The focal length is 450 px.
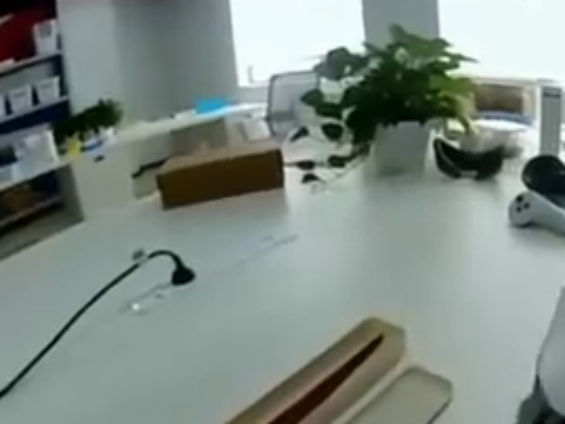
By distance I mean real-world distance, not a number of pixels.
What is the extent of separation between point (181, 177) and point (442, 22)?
2389mm

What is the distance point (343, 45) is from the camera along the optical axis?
350.3 centimetres

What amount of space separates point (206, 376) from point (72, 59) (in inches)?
226.24

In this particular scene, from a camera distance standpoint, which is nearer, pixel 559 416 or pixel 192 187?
pixel 559 416

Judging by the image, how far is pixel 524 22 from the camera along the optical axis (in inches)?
87.48

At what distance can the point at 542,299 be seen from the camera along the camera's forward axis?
471mm

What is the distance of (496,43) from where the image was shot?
2413 mm

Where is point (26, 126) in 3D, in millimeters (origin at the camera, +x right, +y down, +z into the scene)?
(-3167, -1199, 4788)

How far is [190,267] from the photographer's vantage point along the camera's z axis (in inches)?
27.72

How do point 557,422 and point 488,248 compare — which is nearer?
point 557,422

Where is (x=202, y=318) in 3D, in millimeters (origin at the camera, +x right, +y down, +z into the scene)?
(-104, 131, 549)

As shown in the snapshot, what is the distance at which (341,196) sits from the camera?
941 mm

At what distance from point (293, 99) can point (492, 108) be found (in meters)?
1.725

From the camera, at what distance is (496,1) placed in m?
2.321

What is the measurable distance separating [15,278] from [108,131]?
2.679 metres

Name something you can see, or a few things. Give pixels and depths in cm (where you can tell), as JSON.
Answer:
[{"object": "open cutlery case", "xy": [301, 397], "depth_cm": 36.8}, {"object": "cardboard box", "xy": [217, 175], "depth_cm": 104.2}, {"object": "plant", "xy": [393, 95], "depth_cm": 100.1}, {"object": "black cable", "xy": [24, 372]}]

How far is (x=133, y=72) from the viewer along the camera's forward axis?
18.177 feet

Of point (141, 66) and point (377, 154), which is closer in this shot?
point (377, 154)
